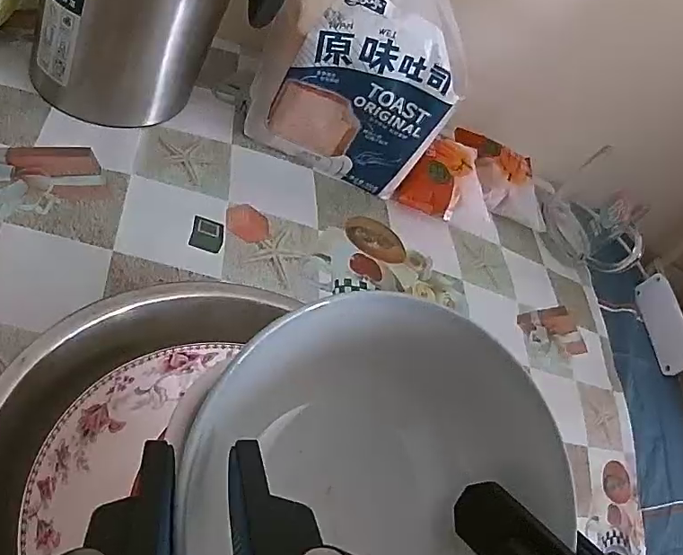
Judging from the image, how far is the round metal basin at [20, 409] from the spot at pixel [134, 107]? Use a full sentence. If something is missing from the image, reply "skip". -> The distance of the round metal basin at [20, 409] from the spot at pixel [134, 107] is about 24.0 centimetres.
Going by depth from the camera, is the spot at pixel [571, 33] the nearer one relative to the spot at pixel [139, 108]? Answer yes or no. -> No
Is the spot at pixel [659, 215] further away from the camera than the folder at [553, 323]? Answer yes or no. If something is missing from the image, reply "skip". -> skip
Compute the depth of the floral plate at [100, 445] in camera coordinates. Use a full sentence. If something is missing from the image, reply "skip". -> The floral plate at [100, 445] appears at a camera distance of 19.9 centimetres.
